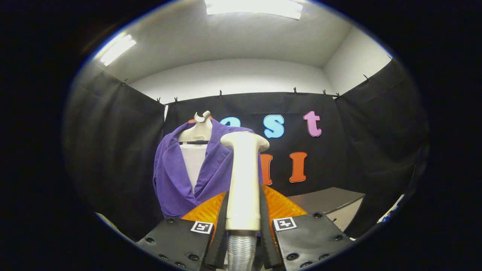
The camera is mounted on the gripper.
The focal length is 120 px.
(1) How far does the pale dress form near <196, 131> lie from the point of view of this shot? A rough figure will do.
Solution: Along the camera's viewing axis, the pale dress form near <196, 131> is 47 centimetres out.
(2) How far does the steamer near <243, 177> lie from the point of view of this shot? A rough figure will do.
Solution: Along the camera's viewing axis, the steamer near <243, 177> is 12 centimetres out.
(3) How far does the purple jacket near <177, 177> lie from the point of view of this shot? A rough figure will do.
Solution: Along the camera's viewing axis, the purple jacket near <177, 177> is 38 centimetres out.
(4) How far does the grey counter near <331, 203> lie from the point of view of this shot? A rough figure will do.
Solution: Along the camera's viewing axis, the grey counter near <331, 203> is 45 centimetres out.
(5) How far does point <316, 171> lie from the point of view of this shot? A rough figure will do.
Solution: Along the camera's viewing axis, point <316, 171> is 101 centimetres out.
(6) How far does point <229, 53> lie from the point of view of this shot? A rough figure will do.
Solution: Along the camera's viewing axis, point <229, 53> is 187 centimetres out.
